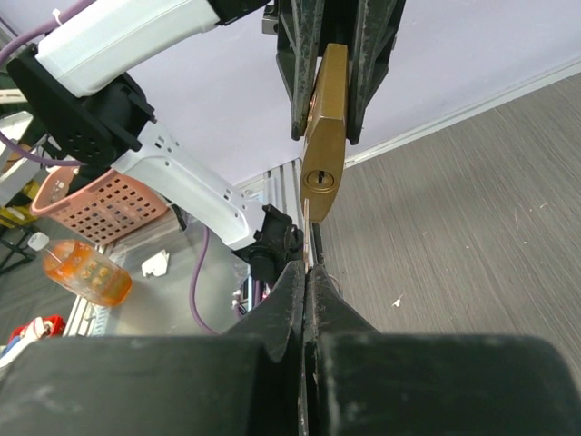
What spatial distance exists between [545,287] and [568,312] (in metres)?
0.04

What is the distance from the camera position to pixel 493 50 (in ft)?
2.35

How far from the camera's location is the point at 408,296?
541mm

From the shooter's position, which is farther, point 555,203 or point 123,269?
point 123,269

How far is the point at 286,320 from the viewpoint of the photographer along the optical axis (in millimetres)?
88

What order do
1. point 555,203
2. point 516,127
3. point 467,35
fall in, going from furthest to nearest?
point 467,35, point 516,127, point 555,203

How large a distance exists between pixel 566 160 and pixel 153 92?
699mm

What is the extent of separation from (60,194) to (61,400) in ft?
3.73

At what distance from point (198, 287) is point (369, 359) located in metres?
0.76

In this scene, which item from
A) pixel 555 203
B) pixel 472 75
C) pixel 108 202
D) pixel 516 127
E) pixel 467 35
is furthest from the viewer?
pixel 108 202

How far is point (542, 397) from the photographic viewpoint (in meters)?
0.03

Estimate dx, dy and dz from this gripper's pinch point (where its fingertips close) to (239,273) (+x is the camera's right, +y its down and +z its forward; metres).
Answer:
(-0.098, 0.083, 0.578)

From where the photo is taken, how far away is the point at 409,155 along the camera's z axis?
0.71m

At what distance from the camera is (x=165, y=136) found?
0.47m

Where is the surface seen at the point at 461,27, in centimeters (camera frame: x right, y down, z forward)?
(30.5, -33.8, 68.1)

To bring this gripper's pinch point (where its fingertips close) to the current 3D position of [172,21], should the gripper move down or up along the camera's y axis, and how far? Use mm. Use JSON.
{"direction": "up", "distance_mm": 178}

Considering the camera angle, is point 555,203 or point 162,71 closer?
point 555,203

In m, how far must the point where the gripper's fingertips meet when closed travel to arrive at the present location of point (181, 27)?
0.26

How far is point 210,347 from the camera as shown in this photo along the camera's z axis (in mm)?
34

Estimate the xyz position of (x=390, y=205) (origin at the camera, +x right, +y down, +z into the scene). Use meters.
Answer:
(0.172, -0.021, 0.661)

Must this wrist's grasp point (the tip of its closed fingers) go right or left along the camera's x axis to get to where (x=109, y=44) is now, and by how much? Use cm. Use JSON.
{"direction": "left", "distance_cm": 16.0}

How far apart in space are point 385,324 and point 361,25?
0.44 metres

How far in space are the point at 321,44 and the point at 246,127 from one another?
63.4cm

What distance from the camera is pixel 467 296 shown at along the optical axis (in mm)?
500

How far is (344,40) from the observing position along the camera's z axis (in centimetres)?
19.6

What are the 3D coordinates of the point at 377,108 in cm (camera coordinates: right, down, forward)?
(17.7, -22.2, 79.2)

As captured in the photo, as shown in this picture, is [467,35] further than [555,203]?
Yes
